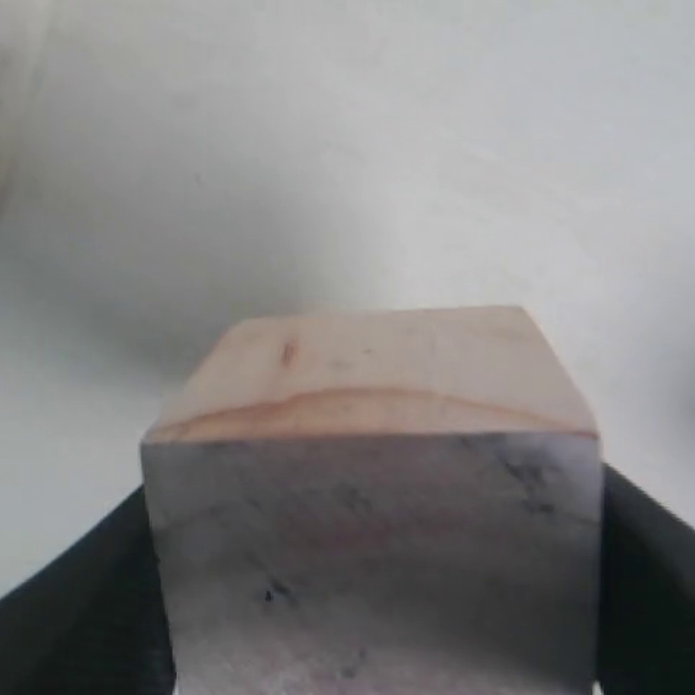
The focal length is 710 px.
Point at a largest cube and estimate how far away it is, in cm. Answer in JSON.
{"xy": [374, 484], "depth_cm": 8.8}
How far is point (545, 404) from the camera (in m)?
0.094
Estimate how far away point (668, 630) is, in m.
0.080
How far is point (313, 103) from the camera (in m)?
0.179
